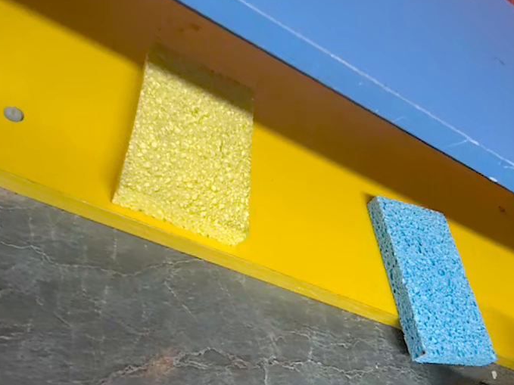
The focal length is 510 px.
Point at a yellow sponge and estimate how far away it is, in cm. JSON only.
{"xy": [188, 154], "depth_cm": 30.0}
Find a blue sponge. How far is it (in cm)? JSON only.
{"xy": [441, 318], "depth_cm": 35.7}
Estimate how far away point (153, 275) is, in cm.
28.1
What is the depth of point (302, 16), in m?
0.200
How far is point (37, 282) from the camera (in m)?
0.246
